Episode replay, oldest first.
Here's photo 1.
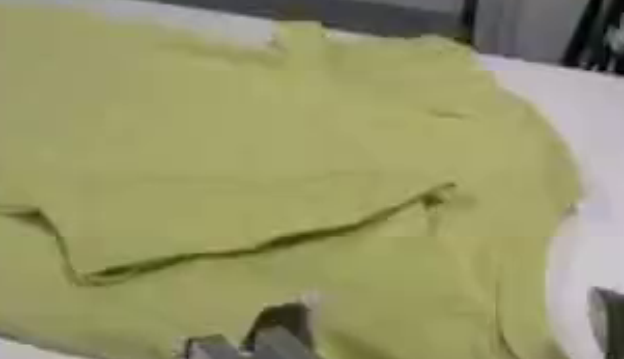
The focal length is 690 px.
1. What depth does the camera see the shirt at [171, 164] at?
0.369 m
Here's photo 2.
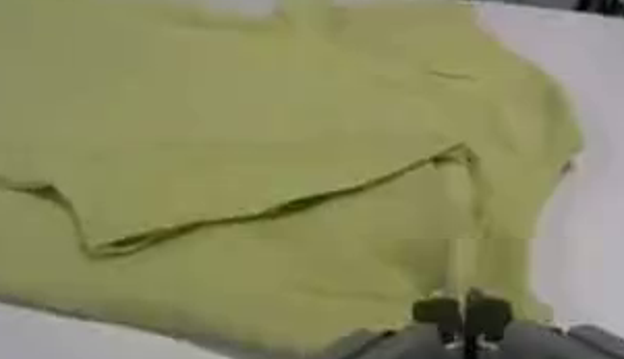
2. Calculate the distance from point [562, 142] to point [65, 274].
0.238 m
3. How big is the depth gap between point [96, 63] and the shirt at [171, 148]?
0.094 m
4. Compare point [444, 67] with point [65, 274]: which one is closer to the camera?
point [65, 274]
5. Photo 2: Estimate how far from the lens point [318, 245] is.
0.287 m
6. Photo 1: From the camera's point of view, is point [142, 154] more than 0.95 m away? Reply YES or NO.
NO
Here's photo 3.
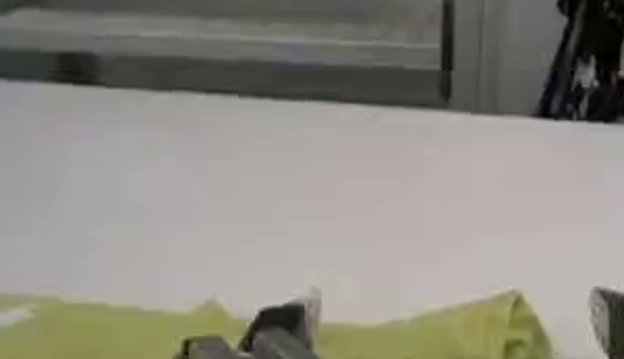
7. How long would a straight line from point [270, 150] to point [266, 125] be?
0.055 m
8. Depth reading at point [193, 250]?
0.447 m
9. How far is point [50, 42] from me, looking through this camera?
1.309 m
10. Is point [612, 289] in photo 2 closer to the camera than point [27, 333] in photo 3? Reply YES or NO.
YES
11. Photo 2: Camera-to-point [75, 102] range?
0.411 m
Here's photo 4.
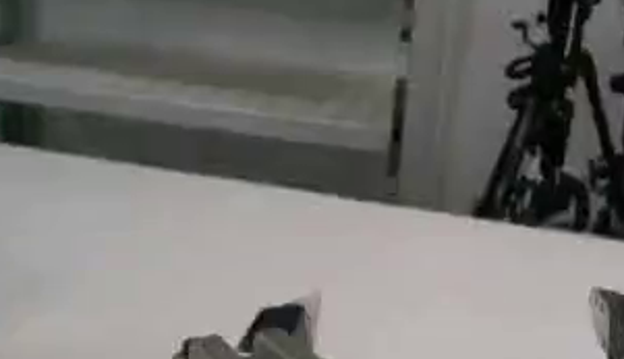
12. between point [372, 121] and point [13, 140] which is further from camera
point [13, 140]
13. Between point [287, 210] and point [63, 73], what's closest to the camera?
point [287, 210]
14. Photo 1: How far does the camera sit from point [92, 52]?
0.505 m
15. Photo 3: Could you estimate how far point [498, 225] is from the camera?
0.441 m
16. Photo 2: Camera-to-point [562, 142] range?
0.345 m
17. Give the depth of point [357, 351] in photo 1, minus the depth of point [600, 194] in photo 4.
-0.944 m
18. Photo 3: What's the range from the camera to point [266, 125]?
0.631 m
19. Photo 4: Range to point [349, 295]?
0.500 m
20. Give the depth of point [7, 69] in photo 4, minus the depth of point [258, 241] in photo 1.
1.065 m
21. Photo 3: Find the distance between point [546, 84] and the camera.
1.358 m
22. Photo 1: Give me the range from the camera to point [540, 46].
1.409 m
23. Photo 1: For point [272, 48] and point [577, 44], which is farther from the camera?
point [577, 44]
